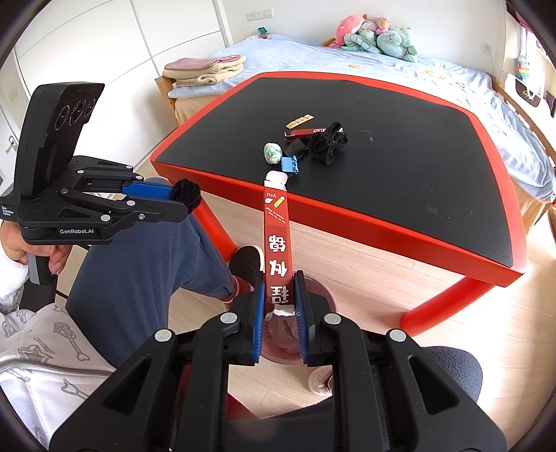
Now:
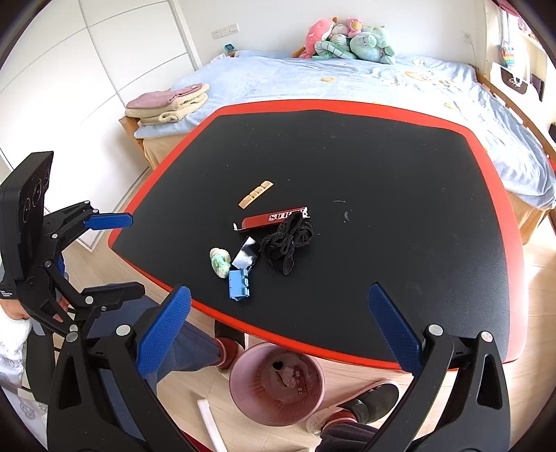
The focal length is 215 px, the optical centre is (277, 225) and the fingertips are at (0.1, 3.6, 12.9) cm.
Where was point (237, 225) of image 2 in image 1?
[287, 133]
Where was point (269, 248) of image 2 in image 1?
[316, 141]
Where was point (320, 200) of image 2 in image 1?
[351, 129]
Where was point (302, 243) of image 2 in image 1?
[340, 144]
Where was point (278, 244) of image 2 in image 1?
[325, 137]
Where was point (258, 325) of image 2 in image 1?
[304, 195]
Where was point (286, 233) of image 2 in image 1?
[330, 133]
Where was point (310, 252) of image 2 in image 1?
[345, 155]
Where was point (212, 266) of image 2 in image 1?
[265, 156]
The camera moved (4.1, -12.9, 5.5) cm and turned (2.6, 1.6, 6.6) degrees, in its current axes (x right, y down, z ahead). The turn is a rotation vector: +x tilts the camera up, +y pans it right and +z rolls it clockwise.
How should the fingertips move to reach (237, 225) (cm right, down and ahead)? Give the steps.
Match in image 1: (287, 133)
Lens distortion: small
With the camera's turn undone = (287, 133) rotated by (-2.6, -1.6, -6.6) degrees = (271, 144)
Shift in y = 144 - 225 = -81 px
Pixels from centre = 144 - 225 = -81 px
Depth = (focal length · move down - pixels from centre · move ahead) / shift = (215 · (-12.9) - (-81) · 5.5) / (-81) = (-2773.5 - (-445.5)) / (-81) = -2328 / (-81) = 28.7 cm
Right of the camera = (x - centre x) · depth / focal length = (237 - 277) · 28.7 / 215 = -5.3 cm
Down from the camera = (y - centre y) · depth / focal length = (225 - 225) · 28.7 / 215 = 0.0 cm
From the fingertips = (right, down, depth) - fingertips = (-5.3, 0.0, 28.7) - (0.1, 3.6, 12.9) = (-5.4, -3.6, 15.8) cm
Would closing now pinch that exact spot? no
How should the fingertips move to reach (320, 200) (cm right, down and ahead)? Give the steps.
Match in image 1: (351, 129)
Lens distortion: too large to triangulate
Depth by eye ≈ 28.1 cm
Right of the camera = (x - centre x) · depth / focal length = (320 - 277) · 28.1 / 215 = 5.6 cm
Down from the camera = (y - centre y) · depth / focal length = (200 - 225) · 28.1 / 215 = -3.3 cm
From the fingertips = (right, down, depth) - fingertips = (5.6, -3.3, 28.1) - (0.1, 3.6, 12.9) = (5.5, -6.9, 15.2) cm
Would closing now pinch that exact spot? no
